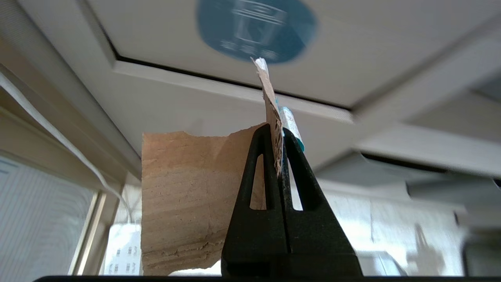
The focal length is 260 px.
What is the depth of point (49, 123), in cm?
31.2
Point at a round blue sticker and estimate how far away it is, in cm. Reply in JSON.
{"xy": [255, 28], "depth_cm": 21.3}
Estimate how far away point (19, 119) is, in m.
0.36
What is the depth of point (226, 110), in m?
0.35
